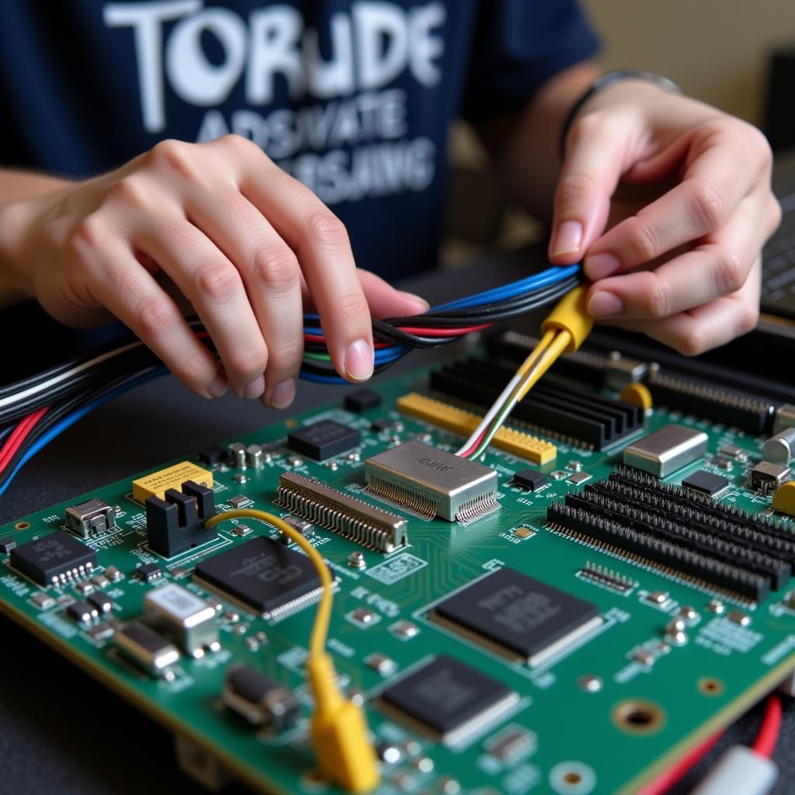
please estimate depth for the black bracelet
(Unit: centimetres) 57 cm
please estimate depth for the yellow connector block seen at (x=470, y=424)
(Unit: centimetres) 45 cm
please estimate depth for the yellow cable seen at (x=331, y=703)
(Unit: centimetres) 32 cm
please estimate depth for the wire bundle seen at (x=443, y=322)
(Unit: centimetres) 44 cm
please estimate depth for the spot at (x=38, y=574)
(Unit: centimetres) 38 cm
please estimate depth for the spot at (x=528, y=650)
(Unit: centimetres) 35 cm
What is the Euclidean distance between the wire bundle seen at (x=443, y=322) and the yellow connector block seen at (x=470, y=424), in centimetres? 3 cm
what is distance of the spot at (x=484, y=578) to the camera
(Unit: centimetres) 37 cm
